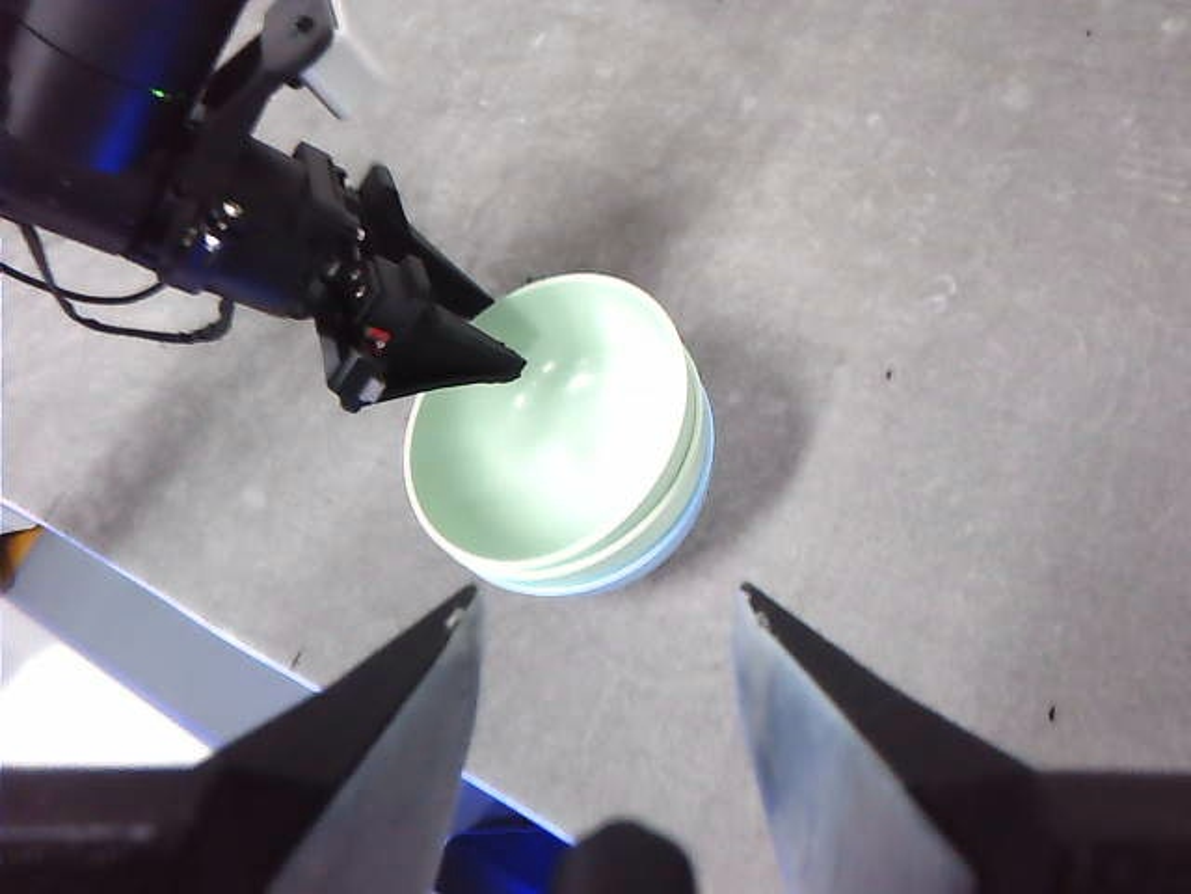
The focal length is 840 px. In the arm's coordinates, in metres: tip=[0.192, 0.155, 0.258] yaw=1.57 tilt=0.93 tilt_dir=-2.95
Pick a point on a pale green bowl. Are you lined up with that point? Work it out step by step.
Pale green bowl: pixel (527, 470)
Where the gripper would land if it went straight down: (756, 815)
Gap right in the image: about -0.095 m
Gap up in the image: about 0.154 m
Image right, in the arm's axes = (cos(yaw), sin(yaw)) = (cos(1.57), sin(1.57)) = (0.001, 1.000)
Image up, in the arm's axes = (-sin(yaw), cos(yaw)) = (-1.000, 0.001)
Move = gap right * image right + gap up * image up = -0.095 * (0.001, 1.000) + 0.154 * (-1.000, 0.001) = (-0.154, -0.095) m
Goal = tip + move = (0.192, 0.155) + (-0.154, -0.095) = (0.038, 0.060) m
Length of the move = sqrt((-0.154)^2 + (-0.095)^2) = 0.181 m
Lined up (within 0.02 m)? 0.181 >= 0.02, so no
